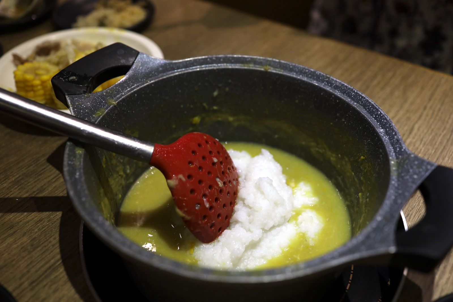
Judging by eye, the corn on the cob at (37, 82) is 494 mm from the camera.
Looking at the spot at pixel (428, 130) and the red silicone spatula at (199, 182), the camera sits closer to the red silicone spatula at (199, 182).
The distance between the lens and the white rice mound is 396 mm.
The corn on the cob at (37, 82) and the white rice mound at (260, 216) are 259 mm apart.
Depth-wise, the spot at pixel (351, 74) exceeds the spot at pixel (38, 115) by 207 mm.
The spot at pixel (222, 48) is at a depth of 611 mm.
